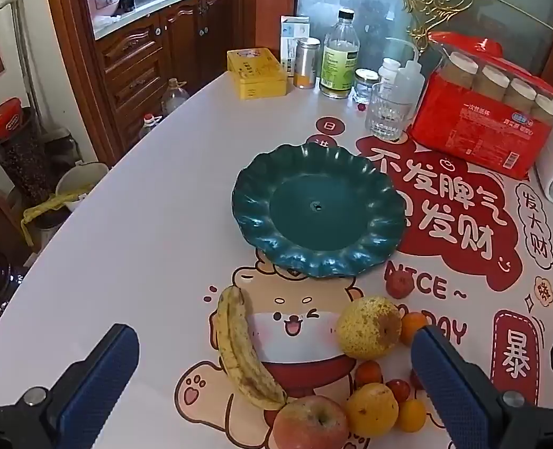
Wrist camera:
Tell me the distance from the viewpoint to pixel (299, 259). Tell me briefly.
Close to 38.8cm.

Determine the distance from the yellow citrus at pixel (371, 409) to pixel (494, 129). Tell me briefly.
It's about 52.8cm.

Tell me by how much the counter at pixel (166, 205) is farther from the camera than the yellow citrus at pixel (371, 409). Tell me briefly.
By about 20.2cm.

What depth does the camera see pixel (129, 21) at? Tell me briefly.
112.2cm.

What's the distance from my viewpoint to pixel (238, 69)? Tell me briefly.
64.5cm.

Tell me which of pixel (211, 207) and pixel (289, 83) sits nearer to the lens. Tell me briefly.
Pixel (211, 207) is nearer the lens.

